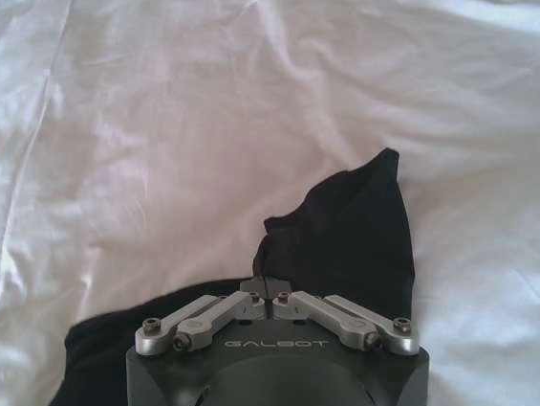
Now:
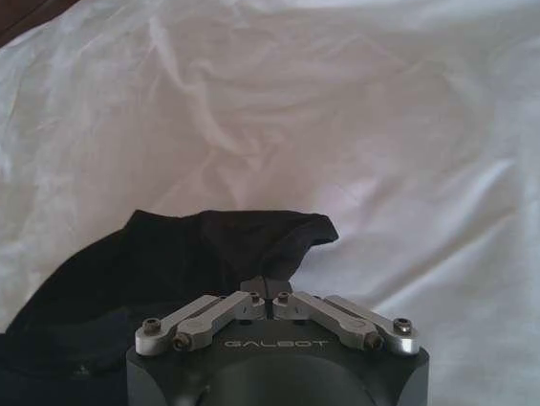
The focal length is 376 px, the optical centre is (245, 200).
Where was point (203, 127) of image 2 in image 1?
[317, 127]
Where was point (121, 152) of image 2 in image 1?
[210, 127]
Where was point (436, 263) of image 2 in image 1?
out of view
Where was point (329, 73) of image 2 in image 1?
[486, 108]
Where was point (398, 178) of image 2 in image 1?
out of view
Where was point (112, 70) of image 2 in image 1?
[195, 16]
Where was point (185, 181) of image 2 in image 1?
[293, 190]
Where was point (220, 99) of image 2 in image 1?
[341, 97]
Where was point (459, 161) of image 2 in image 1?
out of view
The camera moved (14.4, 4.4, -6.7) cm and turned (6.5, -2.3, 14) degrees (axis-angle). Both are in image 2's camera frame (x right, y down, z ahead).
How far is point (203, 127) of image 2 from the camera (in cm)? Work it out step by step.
Same point in image 1: (317, 127)
Lens distortion: small
With the camera's turn undone = (317, 127) rotated by (-6.5, 2.3, -14) degrees = (317, 153)
Parallax in x = 317 - 203 = 114 px
Pixels from centre = 317 - 245 = 72 px
Depth = (focal length × move right - pixels from centre × move ahead) / parallax = (376 × 14.4 - 72 × (-6.7)) / 114 = (5414.4 - (-482.4)) / 114 = 5896.8 / 114 = 51.7 cm
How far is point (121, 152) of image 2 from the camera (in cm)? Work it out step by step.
Same point in image 1: (210, 127)
Lens distortion: small
With the camera's turn undone = (210, 127) rotated by (-6.5, 2.3, -14) degrees = (214, 179)
Parallax in x = 214 - 121 = 93 px
Pixels from centre = 214 - 245 = -31 px
Depth = (focal length × move right - pixels from centre × move ahead) / parallax = (376 × 14.4 - (-31) × (-6.7)) / 93 = (5414.4 - 207.7) / 93 = 5206.7 / 93 = 56.0 cm
